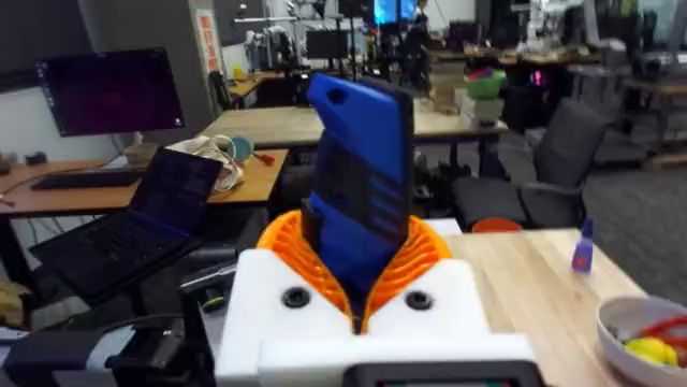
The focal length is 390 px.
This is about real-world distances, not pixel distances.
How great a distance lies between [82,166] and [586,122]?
2281 mm

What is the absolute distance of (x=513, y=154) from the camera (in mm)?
3705

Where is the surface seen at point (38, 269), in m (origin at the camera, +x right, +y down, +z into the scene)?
(-1.751, 0.460, 2.214)

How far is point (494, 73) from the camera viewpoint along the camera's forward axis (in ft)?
7.490

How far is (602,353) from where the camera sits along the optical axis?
2.025ft

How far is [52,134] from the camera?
2362 millimetres

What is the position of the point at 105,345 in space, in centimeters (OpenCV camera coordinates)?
(-24.8, 16.2, 40.2)

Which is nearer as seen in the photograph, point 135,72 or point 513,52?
point 135,72

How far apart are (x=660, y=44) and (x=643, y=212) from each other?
1.926m

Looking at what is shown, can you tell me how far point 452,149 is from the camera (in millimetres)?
3017

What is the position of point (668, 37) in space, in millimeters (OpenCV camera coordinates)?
(2975, -1402, 3653)

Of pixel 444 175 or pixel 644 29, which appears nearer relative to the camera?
pixel 444 175

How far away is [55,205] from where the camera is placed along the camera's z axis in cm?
146.3

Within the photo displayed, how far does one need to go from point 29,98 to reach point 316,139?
1651 millimetres

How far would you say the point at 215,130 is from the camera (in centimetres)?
240.9

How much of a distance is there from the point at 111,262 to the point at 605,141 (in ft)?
14.680

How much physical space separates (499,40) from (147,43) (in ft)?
15.858

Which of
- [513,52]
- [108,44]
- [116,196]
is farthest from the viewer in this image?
[513,52]

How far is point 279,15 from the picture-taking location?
18.222ft

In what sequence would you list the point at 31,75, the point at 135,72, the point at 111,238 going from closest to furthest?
the point at 111,238 → the point at 135,72 → the point at 31,75

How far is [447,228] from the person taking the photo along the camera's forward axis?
125.0cm

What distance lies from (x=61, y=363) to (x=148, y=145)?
1.651 metres
